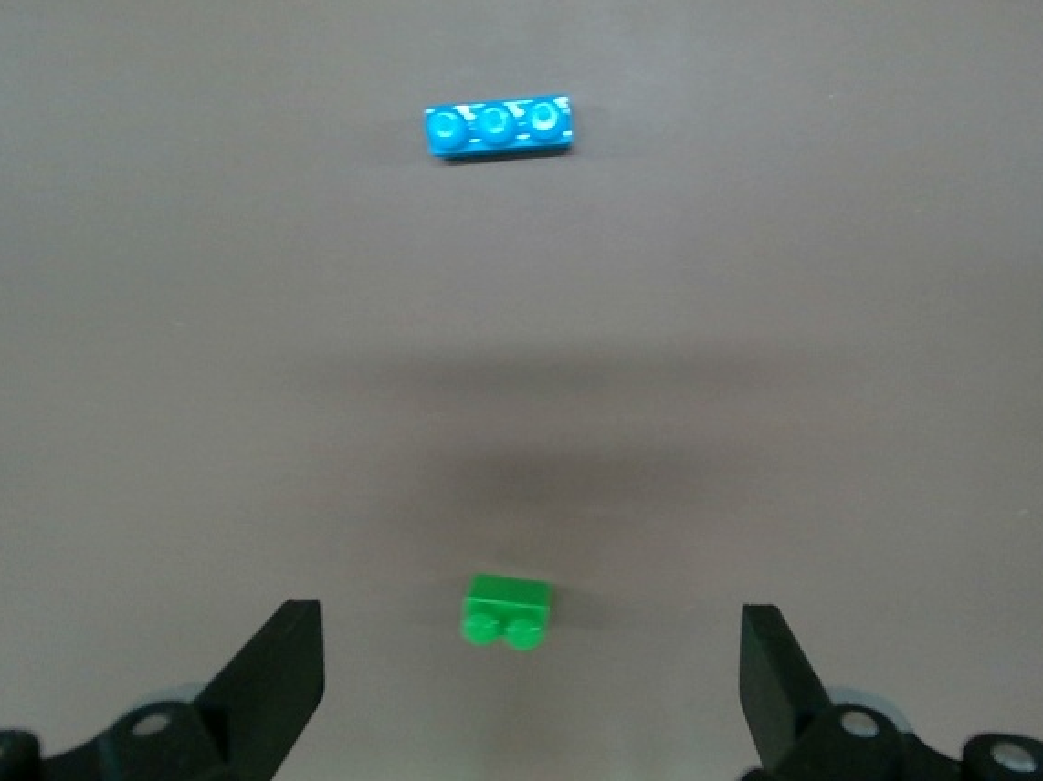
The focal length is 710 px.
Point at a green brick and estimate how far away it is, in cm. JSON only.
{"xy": [506, 608], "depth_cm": 53.7}
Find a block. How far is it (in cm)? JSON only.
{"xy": [523, 124], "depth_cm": 46.2}
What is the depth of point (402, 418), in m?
0.544
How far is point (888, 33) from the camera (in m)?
0.489
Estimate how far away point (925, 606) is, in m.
0.581
